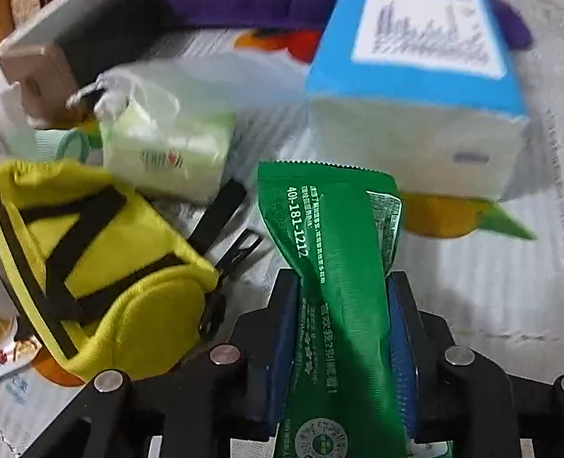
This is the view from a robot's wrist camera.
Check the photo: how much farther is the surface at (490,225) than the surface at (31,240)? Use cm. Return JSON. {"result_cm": 3.1}
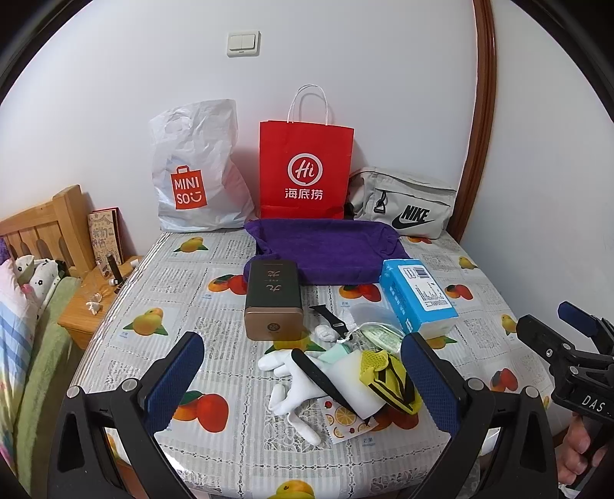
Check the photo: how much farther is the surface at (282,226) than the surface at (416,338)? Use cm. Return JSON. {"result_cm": 48.0}
